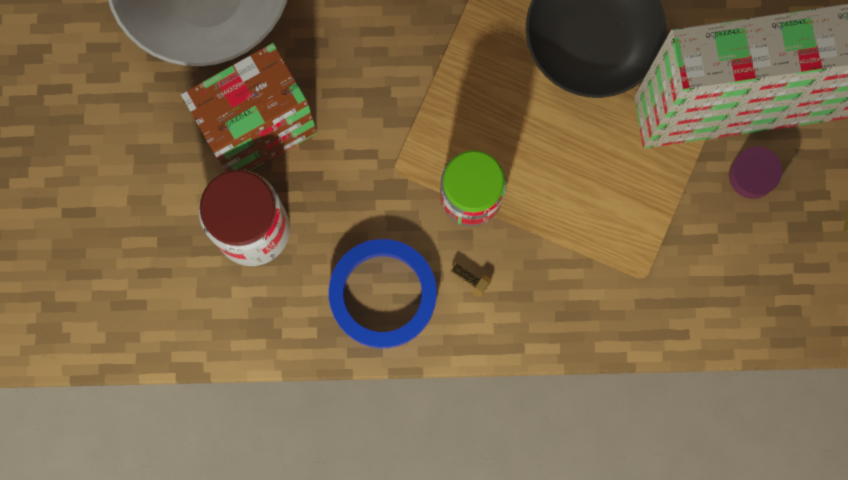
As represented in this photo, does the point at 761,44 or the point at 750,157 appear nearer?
the point at 761,44

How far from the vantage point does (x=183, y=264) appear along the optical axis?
1.771m

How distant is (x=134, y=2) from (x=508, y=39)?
0.369m

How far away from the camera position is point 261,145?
170.2 cm

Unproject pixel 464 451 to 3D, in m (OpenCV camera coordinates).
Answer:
(0.056, 0.291, 2.503)

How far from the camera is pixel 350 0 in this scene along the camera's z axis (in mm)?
1804

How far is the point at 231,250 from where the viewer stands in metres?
1.647

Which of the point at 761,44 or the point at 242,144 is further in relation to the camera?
the point at 242,144

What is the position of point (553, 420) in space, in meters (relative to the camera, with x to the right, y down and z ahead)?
(0.179, 0.249, 2.508)

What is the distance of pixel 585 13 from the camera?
179.6 centimetres

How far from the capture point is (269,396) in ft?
8.243

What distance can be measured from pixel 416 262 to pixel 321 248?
9.7 cm

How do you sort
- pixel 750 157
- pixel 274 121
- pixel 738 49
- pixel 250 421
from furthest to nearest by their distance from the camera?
pixel 250 421 > pixel 750 157 > pixel 274 121 > pixel 738 49

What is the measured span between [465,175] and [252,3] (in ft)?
0.968

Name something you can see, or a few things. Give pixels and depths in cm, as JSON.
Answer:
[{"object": "jar", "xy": [244, 217], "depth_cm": 162.7}]

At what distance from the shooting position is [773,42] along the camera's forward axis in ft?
4.977

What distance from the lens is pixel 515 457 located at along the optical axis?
2502mm

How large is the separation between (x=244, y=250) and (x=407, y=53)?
0.941 feet
